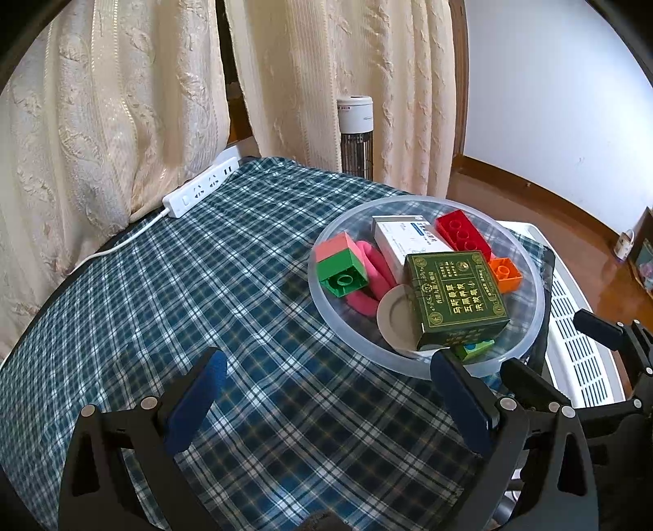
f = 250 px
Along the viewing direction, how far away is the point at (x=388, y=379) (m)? 0.174m
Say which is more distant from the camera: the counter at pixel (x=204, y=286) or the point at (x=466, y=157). The point at (x=466, y=157)
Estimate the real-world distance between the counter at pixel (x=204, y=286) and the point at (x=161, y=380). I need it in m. 0.117m
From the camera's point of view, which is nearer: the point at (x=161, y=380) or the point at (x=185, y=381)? The point at (x=185, y=381)
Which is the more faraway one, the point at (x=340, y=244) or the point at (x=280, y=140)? The point at (x=280, y=140)
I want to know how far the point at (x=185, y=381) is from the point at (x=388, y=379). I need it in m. 0.143m
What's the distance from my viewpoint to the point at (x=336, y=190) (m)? 0.380m
